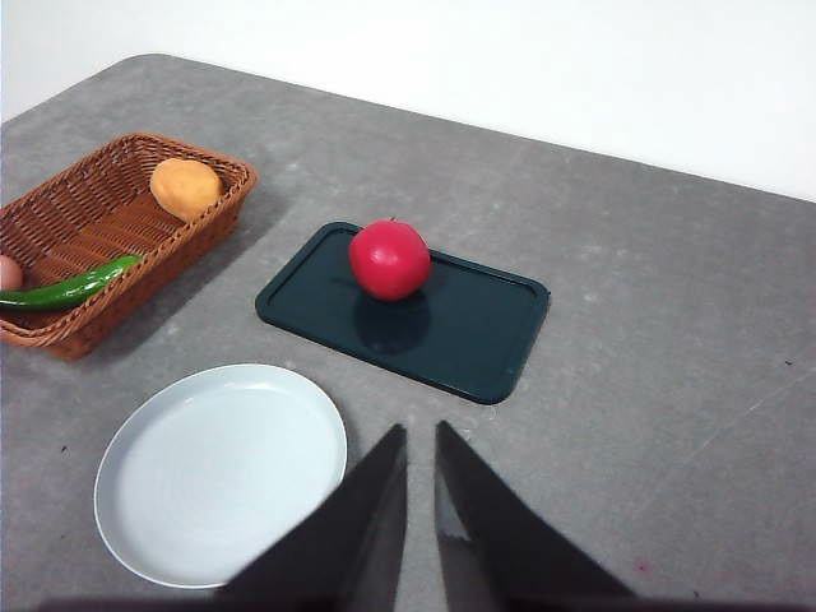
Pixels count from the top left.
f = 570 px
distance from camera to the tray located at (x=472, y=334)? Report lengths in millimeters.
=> around 547 mm
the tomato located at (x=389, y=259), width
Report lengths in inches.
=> around 2.9 in
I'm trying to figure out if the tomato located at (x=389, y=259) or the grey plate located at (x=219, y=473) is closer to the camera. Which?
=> the grey plate
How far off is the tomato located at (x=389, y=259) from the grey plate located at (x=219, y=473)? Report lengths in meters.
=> around 0.229 m
